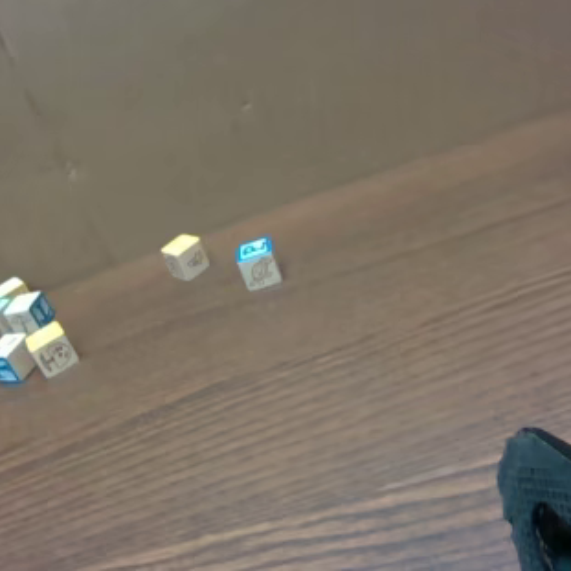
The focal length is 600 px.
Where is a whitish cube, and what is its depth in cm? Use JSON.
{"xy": [254, 252], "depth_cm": 49.5}
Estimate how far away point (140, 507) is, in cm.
33.4
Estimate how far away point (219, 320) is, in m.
0.476
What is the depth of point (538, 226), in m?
0.432
